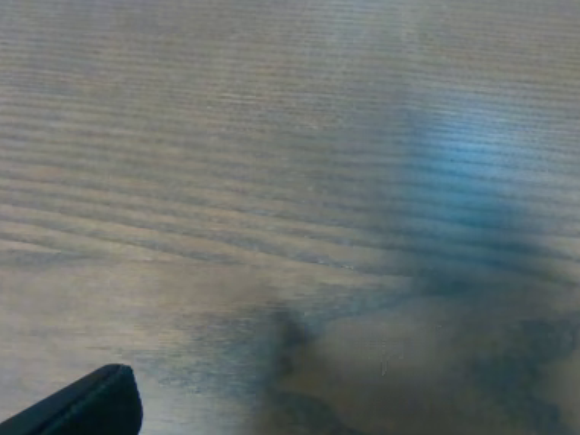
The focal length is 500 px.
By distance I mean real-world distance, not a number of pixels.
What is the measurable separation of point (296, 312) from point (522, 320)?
82 millimetres

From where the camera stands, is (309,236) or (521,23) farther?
(521,23)

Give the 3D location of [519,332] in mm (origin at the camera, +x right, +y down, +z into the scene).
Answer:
(81, 41, 166)

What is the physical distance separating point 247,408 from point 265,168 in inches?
3.69

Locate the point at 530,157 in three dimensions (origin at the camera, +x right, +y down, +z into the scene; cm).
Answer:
(10.1, -2.5, 19.6)

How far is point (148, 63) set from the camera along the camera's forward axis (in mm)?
243

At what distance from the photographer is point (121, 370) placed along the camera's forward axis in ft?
0.318

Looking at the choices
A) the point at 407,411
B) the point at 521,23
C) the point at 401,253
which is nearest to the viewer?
the point at 407,411

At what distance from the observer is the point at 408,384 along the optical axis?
164 mm

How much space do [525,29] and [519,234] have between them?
112 millimetres

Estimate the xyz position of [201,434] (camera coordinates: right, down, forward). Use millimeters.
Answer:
(-28, 71, 167)

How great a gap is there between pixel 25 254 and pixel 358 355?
134mm

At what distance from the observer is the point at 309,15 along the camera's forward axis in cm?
24.6

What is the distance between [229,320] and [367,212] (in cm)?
6.6

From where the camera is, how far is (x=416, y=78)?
22.1cm

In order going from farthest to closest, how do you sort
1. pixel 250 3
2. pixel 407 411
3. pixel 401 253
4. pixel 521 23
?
1. pixel 250 3
2. pixel 521 23
3. pixel 401 253
4. pixel 407 411

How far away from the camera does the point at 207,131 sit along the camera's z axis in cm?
22.1

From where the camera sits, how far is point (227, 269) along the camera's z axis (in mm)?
191

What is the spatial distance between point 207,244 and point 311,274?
4.2 centimetres

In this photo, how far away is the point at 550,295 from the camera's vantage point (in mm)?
170

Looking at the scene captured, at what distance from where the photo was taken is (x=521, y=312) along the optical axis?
16.9 centimetres

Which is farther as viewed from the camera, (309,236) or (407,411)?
(309,236)
